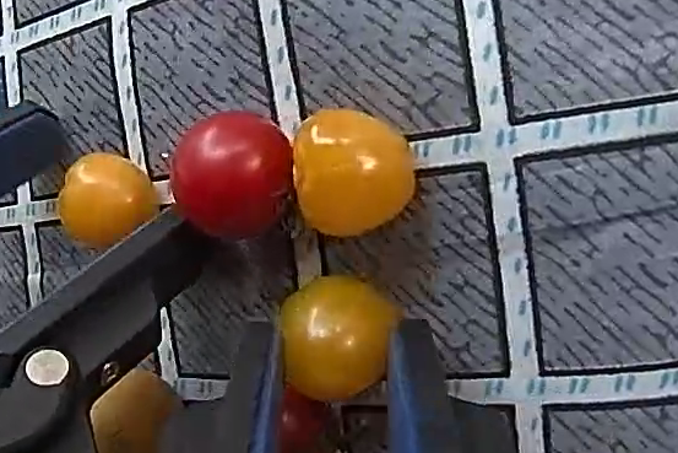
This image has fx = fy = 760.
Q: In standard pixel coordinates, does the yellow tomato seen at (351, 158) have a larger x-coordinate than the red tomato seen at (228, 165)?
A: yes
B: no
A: A
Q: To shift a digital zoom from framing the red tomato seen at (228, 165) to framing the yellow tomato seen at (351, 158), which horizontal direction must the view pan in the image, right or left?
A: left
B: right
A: B
